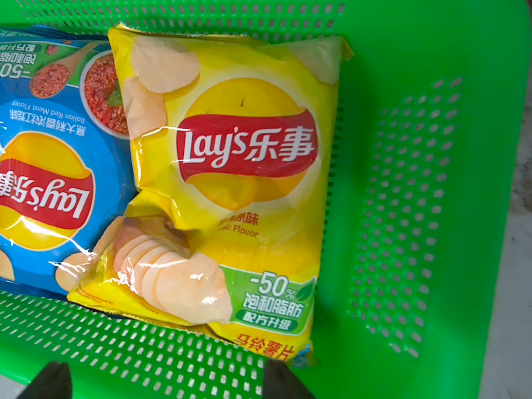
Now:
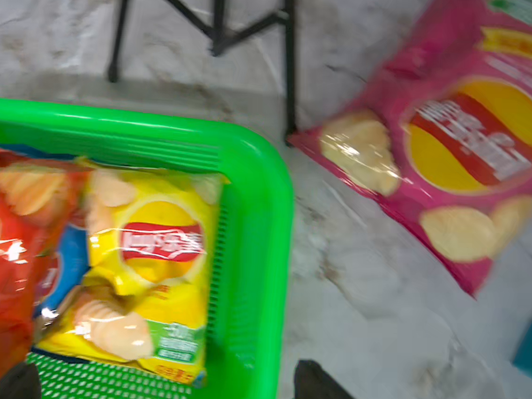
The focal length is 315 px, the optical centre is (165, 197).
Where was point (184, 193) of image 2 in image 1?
[281, 64]
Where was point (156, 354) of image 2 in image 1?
[238, 318]
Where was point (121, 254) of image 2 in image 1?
[180, 169]
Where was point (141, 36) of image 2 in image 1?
out of view
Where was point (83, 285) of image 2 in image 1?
[128, 216]
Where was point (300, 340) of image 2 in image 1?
hidden
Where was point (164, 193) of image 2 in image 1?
[248, 65]
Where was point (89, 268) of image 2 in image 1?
[136, 193]
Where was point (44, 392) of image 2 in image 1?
[79, 356]
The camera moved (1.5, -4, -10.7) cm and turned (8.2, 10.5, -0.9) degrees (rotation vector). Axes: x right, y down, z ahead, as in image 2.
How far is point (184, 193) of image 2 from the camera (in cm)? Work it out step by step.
In image 1: (281, 64)
Lens distortion: small, but non-square pixels can throw off triangulation
Depth ≈ 30.6 cm
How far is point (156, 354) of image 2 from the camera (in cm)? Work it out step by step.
In image 1: (238, 318)
Lens distortion: small, but non-square pixels can throw off triangulation
Depth ≈ 28.3 cm
